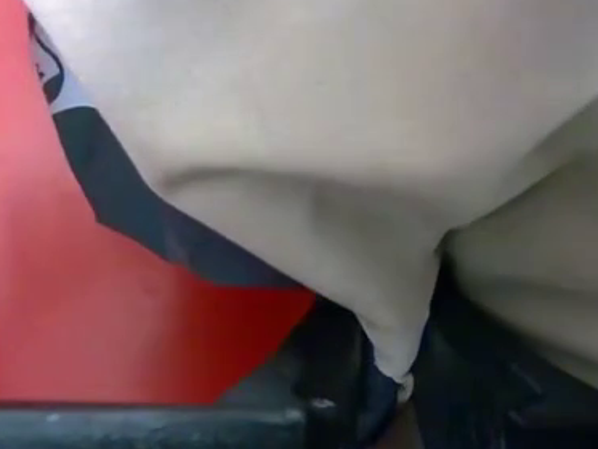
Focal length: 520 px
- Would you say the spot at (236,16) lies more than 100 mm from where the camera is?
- no
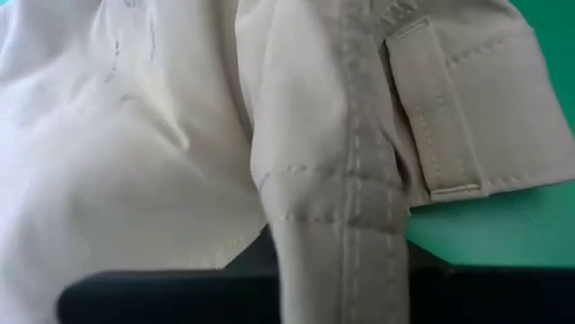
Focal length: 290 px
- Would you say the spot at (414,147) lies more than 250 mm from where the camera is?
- no
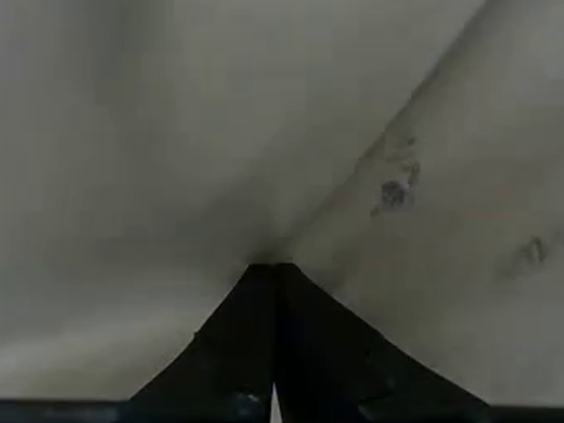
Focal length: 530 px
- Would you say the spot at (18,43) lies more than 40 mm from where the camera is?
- yes
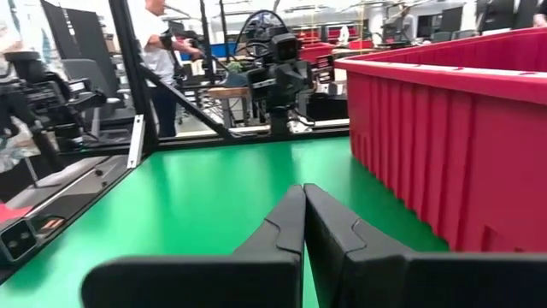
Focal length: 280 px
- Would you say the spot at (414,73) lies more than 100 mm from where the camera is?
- yes
